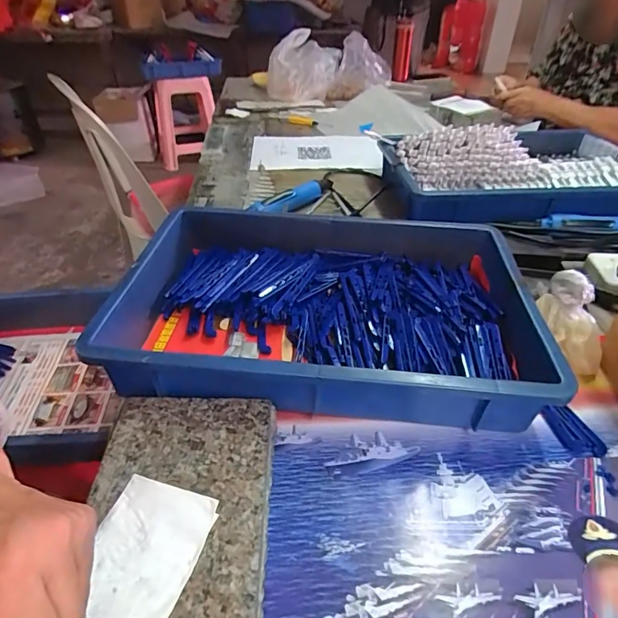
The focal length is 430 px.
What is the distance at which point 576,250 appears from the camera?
635mm

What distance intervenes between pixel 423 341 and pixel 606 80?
1033 mm

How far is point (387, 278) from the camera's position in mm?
558

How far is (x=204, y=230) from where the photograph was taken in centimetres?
60.5

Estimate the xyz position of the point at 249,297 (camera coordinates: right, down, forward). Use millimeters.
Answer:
(-69, -13, 508)

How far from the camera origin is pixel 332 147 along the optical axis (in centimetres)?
102.2

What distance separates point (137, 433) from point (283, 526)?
0.15 m

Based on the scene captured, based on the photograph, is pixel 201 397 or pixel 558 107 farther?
pixel 558 107

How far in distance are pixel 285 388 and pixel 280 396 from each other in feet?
0.07

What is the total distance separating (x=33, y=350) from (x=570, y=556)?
2.510ft

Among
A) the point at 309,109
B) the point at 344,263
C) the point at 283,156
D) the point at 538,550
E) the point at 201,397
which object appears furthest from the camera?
the point at 309,109

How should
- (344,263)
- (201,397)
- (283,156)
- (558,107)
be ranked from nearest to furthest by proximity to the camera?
(201,397) < (344,263) < (283,156) < (558,107)

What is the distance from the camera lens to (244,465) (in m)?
0.35

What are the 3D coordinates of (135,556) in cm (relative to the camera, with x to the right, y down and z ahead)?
(-11.9, 17.0, 29.8)

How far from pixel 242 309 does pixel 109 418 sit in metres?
0.28

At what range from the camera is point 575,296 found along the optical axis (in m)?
0.46

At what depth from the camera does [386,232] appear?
579mm

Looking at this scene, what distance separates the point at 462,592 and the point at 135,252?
1.09 m

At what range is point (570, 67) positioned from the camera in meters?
1.13

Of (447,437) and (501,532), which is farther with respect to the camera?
(447,437)

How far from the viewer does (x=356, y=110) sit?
1220mm

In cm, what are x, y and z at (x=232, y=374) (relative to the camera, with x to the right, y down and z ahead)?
(-6.5, 5.6, 37.3)
